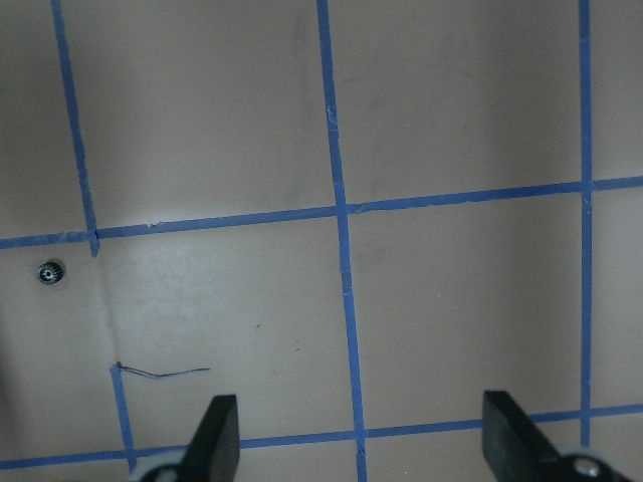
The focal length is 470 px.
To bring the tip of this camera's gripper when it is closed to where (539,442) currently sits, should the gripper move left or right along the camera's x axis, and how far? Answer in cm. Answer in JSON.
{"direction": "right", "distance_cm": 4.2}

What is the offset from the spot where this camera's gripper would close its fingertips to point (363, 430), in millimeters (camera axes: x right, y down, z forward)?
(30, 144, 337)

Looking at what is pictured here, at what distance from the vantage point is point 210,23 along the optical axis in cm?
42.8

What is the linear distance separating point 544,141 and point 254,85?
0.28 metres

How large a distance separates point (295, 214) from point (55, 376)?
0.30 m

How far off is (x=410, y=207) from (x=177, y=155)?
231 millimetres

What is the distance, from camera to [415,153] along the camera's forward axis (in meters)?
0.45

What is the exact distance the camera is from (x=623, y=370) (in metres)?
0.48

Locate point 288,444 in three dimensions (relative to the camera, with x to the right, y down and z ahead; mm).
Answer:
(-37, 218, 501)

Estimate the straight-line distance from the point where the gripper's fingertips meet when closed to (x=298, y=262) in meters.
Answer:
0.31

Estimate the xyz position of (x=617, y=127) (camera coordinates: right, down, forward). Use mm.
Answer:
(279, -109, 443)

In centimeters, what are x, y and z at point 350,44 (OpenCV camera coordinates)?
(2.4, -18.1, 43.1)

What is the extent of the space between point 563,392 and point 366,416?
0.21m

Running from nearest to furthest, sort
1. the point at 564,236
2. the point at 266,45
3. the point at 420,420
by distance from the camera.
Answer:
1. the point at 266,45
2. the point at 564,236
3. the point at 420,420

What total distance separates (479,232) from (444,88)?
142 mm

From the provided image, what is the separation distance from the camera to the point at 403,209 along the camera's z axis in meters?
0.46

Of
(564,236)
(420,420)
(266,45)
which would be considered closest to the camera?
(266,45)

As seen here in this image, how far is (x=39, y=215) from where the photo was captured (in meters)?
0.46

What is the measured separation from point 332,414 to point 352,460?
5.8 cm

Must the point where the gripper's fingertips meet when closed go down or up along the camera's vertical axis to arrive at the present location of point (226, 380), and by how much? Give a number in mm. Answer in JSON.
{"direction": "down", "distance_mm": 88}

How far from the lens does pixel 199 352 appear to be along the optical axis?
0.48m

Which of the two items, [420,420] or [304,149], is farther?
[420,420]

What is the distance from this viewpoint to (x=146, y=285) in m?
0.47

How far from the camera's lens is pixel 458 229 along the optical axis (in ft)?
1.51

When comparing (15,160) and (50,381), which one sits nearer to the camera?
(15,160)

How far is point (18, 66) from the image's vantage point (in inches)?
17.13
